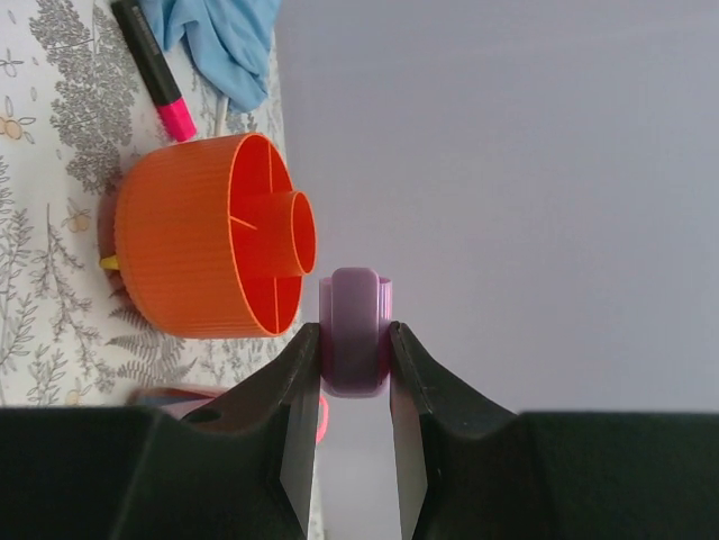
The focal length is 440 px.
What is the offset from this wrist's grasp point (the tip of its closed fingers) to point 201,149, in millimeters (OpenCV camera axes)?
(-102, -101, 138)

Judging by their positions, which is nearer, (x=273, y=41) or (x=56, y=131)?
(x=56, y=131)

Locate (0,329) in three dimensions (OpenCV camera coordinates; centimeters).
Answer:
(-17.6, 2.7, 21.4)

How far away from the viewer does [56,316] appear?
247 millimetres

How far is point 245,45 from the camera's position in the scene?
492mm

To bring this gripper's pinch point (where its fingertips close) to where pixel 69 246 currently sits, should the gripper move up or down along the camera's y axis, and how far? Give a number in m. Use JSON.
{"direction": "up", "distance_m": 0.036}

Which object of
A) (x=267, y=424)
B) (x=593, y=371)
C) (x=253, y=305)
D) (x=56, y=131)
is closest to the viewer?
(x=267, y=424)

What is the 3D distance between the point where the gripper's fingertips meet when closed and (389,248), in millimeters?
563

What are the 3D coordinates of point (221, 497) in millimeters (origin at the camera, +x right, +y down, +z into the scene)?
(-16, 26, 52)

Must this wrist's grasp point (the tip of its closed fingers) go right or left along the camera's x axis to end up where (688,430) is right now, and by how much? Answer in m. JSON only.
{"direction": "right", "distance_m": 0.026}

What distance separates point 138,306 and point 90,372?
0.048m

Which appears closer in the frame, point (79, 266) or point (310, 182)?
point (79, 266)

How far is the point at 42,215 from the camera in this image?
24.2 cm

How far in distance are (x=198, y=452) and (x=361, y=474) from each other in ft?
2.581

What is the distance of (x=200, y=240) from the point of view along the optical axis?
259 mm

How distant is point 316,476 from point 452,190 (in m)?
0.537

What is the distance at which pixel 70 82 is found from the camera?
0.268 meters

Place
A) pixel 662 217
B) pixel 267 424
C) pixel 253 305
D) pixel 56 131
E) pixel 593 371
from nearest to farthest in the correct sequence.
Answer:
pixel 267 424 → pixel 56 131 → pixel 253 305 → pixel 662 217 → pixel 593 371

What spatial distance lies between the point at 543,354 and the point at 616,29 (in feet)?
1.584

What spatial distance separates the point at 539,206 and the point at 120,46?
56.5cm

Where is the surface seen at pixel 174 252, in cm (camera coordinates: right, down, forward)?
(-11.1, -1.3, 26.3)

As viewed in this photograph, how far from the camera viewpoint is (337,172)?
2.333 feet

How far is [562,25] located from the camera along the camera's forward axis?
63.1cm

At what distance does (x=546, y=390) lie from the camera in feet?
2.259

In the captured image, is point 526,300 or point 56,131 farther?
point 526,300

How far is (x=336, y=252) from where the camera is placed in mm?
722

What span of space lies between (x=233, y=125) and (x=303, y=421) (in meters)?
0.467
